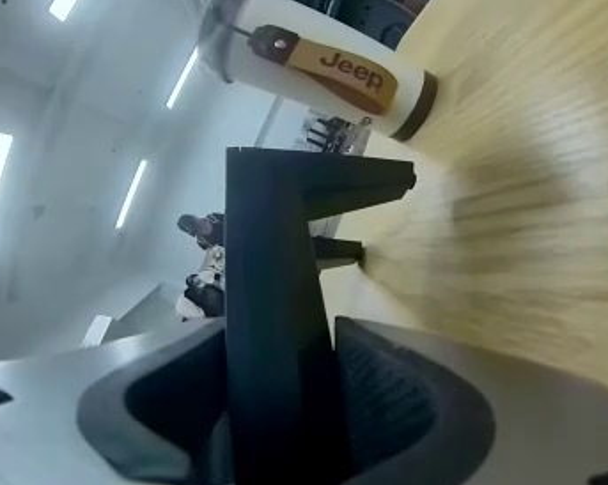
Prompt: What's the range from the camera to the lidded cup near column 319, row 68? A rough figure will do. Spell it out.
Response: Fifteen centimetres.

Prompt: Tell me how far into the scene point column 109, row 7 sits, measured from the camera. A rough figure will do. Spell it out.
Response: One hundred eighty-one centimetres.

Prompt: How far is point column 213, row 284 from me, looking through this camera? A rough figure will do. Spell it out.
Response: Two hundred forty-one centimetres.

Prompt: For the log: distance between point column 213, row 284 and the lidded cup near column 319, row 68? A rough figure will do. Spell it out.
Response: Two hundred forty-seven centimetres.

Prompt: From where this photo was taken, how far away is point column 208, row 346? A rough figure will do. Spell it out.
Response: Eight centimetres.

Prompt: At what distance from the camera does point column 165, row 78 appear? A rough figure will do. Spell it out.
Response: Three hundred sixty centimetres.

